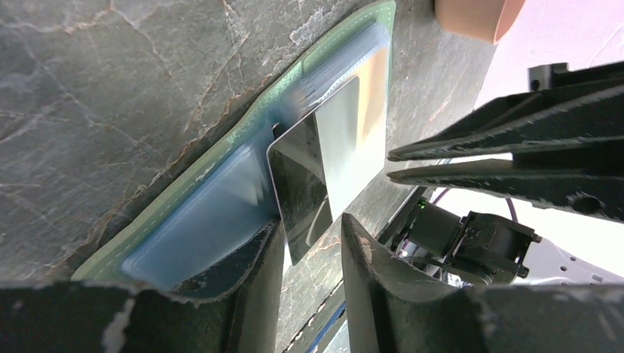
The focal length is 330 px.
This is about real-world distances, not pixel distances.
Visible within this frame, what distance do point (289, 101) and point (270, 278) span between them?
0.205 ft

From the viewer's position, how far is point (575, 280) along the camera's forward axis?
0.341 metres

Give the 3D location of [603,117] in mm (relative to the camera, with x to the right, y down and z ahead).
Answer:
(108, -22, 119)

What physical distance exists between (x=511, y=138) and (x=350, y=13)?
8.8 cm

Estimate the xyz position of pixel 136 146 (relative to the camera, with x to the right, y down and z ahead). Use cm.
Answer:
(-4.6, -0.8, 8.6)

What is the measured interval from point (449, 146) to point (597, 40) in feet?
1.722

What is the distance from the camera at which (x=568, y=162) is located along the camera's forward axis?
0.457ft

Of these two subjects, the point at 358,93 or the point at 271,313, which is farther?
the point at 358,93

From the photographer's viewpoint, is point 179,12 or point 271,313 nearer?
point 179,12

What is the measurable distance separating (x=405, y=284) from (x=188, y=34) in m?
0.081

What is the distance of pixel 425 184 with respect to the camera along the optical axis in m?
0.165

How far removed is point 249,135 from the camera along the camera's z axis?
0.114 meters

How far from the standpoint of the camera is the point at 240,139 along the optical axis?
11.2 cm

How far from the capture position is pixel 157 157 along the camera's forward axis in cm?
9.2

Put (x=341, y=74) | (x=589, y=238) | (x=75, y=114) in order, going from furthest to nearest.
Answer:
(x=589, y=238) → (x=341, y=74) → (x=75, y=114)

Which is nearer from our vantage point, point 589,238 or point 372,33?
point 372,33

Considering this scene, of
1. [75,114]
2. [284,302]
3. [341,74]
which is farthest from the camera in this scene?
[284,302]

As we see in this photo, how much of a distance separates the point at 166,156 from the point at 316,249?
0.154 meters

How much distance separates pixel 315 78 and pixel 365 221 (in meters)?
0.204

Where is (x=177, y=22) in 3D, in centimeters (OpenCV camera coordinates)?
(-3.3, -3.8, 8.1)

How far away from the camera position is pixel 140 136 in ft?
0.281

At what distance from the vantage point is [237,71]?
10.3cm

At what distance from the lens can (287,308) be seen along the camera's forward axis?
0.233 meters
